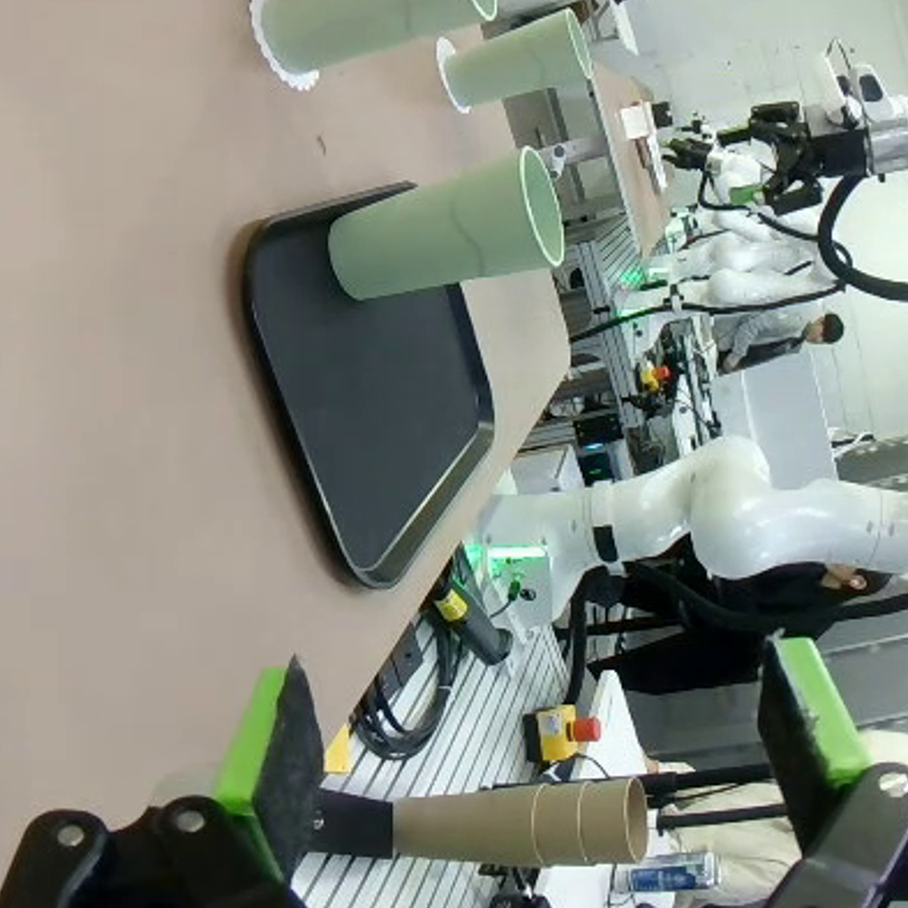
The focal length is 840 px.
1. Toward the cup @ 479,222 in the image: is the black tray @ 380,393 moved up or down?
up
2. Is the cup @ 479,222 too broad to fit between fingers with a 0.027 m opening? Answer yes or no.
yes
